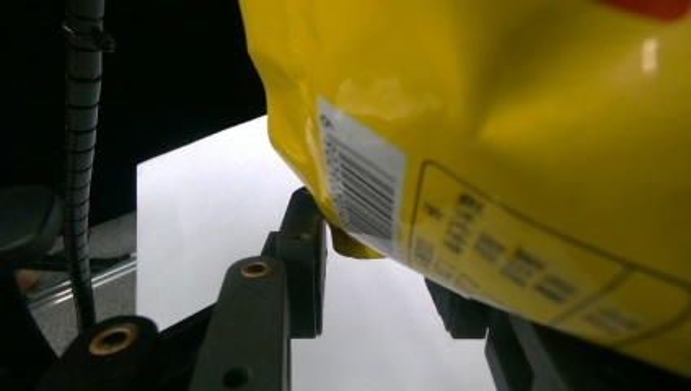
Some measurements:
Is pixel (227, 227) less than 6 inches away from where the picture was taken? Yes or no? No.
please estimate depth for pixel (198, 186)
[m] 0.351 metres.
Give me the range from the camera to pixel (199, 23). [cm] 85.2 centimetres.
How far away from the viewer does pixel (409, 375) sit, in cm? 19.4 centimetres.
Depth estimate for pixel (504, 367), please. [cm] 7.4 centimetres.
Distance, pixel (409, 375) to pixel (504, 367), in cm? 13.5 centimetres.
